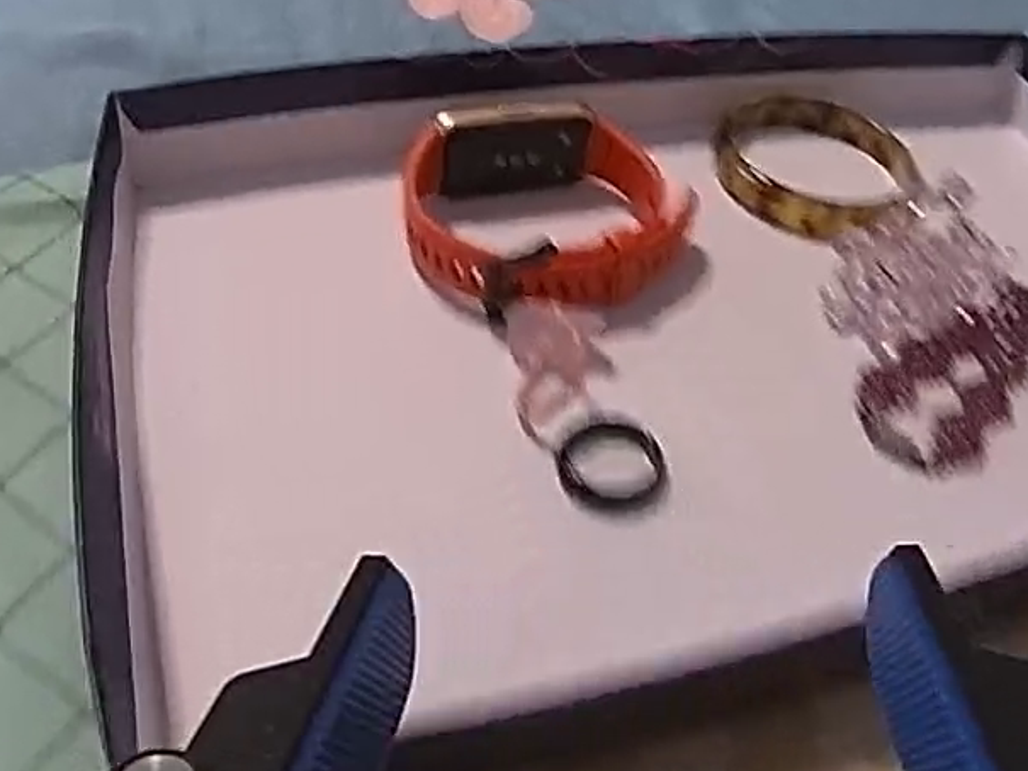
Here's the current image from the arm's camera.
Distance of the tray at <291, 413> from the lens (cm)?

About 21.6 centimetres

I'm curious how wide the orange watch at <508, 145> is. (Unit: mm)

About 70 millimetres

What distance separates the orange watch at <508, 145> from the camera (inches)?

About 10.7 inches

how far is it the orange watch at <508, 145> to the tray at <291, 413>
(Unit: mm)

About 95 millimetres

